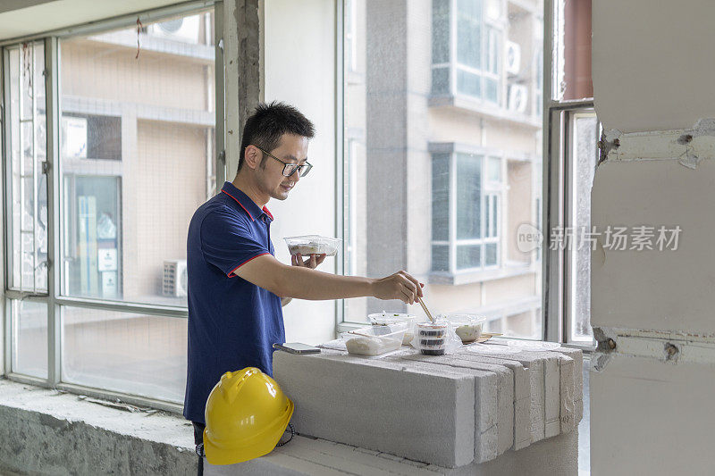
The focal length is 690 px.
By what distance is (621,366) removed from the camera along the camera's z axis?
1391 mm

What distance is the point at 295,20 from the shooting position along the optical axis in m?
2.85

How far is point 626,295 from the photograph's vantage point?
138cm

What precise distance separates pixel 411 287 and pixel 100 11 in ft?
7.62

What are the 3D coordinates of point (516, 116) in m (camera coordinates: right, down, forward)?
(0.58, -0.44, 2.51)

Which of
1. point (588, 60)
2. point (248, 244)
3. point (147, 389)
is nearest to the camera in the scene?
point (248, 244)

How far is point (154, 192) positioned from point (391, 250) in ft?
4.02

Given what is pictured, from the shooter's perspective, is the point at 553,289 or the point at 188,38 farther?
the point at 188,38

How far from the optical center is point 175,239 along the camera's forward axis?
3.29 m

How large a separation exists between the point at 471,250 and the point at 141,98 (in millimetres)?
1767

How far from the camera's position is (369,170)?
2.95m

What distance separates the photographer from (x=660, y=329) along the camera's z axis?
1339 mm

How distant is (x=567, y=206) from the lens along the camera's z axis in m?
2.38

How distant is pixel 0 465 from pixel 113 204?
1.49 metres

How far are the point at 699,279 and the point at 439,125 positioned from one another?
1565 millimetres

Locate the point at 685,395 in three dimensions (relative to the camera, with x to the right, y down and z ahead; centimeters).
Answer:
(63, 30, 132)

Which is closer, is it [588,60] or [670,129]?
[670,129]

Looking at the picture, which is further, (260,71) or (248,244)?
(260,71)

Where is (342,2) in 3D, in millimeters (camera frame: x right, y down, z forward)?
(-64, -1022, 2980)

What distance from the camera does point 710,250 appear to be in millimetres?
1278

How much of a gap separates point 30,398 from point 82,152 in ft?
4.25

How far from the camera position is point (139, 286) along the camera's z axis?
3.37m

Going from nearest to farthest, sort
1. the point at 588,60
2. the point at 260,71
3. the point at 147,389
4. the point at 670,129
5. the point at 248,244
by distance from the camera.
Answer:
the point at 670,129 → the point at 248,244 → the point at 588,60 → the point at 260,71 → the point at 147,389
